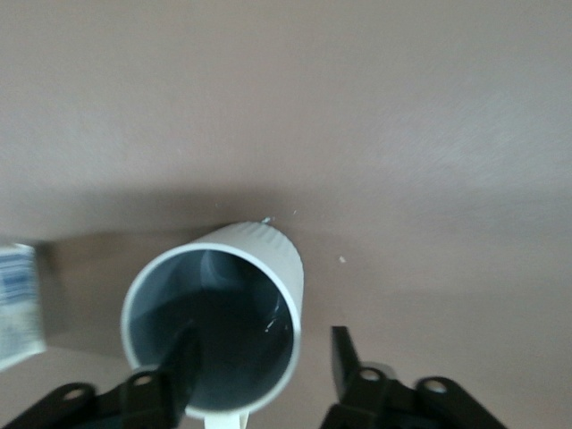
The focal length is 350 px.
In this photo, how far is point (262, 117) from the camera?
9.38 inches

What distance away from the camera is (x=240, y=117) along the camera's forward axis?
24.0cm

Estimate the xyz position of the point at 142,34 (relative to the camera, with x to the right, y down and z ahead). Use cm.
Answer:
(-10.1, -12.5, 23.7)

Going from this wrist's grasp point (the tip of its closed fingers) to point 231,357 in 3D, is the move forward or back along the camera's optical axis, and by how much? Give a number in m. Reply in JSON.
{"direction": "forward", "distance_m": 0.019}

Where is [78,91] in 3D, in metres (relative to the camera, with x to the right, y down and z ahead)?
(-0.150, -0.089, 0.245)

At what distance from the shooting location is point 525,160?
22.4 cm

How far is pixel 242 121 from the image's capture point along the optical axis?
0.787ft

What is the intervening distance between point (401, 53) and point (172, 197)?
184mm

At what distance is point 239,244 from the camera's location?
6.23 inches

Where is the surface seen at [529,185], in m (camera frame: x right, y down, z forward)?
(0.159, -0.020, 0.226)

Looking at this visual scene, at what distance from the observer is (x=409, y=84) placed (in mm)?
226

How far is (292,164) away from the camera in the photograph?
24.0 centimetres

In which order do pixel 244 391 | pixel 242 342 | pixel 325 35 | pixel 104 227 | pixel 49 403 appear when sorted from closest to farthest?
1. pixel 49 403
2. pixel 244 391
3. pixel 242 342
4. pixel 325 35
5. pixel 104 227

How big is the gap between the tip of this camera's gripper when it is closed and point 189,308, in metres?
0.062

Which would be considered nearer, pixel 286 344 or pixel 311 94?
pixel 286 344

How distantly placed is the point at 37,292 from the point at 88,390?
20.8cm

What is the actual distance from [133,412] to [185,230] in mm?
168

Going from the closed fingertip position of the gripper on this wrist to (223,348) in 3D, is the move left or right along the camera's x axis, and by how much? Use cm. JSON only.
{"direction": "left", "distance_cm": 2.5}

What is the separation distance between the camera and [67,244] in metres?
0.260

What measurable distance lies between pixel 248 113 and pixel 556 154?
0.671 ft

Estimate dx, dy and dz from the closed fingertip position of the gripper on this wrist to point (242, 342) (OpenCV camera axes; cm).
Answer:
(-1.6, 1.4, 3.8)

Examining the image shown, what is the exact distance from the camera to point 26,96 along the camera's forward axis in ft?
0.818

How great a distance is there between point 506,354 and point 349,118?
19.7 centimetres

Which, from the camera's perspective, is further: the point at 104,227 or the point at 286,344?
the point at 104,227

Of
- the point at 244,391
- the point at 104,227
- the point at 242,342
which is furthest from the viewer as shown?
the point at 104,227

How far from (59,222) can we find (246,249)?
18.7 centimetres
